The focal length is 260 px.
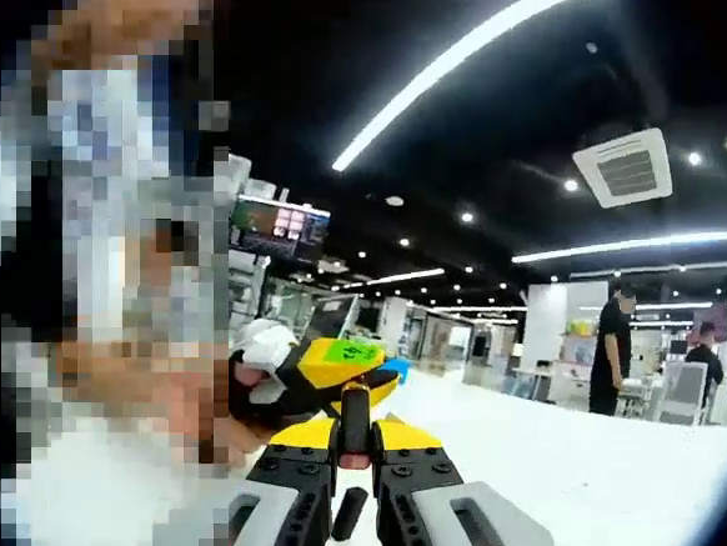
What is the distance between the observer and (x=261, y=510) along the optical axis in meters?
0.041

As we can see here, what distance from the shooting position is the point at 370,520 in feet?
0.420

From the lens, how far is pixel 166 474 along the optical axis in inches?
4.34

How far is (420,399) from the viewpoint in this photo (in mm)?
546

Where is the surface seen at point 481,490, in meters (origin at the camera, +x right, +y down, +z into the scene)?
(0.032, 0.057, 0.047)

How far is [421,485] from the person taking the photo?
0.054m

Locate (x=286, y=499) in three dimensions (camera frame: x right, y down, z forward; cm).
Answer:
(-2.0, 5.8, 4.7)

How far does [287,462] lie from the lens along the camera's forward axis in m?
0.064

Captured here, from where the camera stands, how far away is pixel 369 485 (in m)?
0.179

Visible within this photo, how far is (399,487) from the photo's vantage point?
2.13 inches

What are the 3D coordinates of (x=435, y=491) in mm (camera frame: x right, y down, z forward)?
(19, 57, 50)

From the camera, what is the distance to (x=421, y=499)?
4.8 cm
